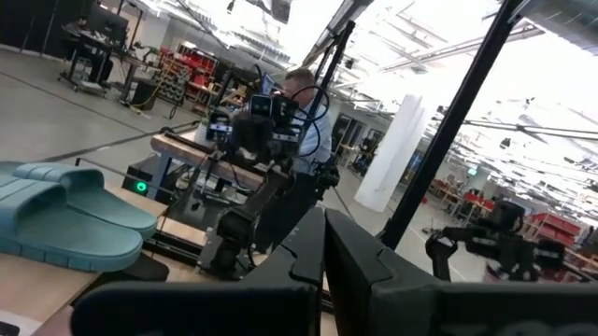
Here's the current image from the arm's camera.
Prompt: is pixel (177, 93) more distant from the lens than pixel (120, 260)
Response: Yes.

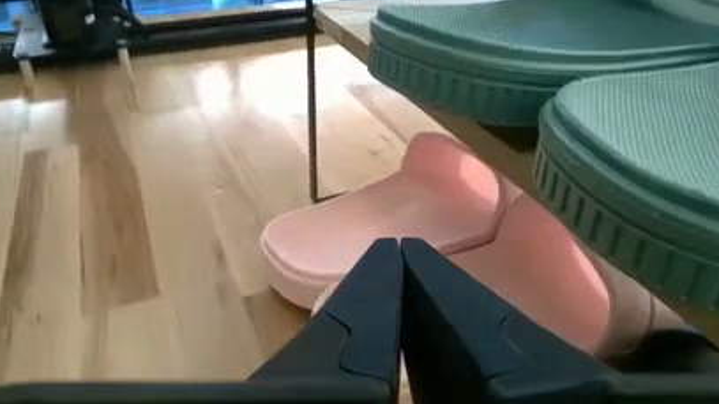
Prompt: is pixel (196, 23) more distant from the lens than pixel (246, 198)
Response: Yes.

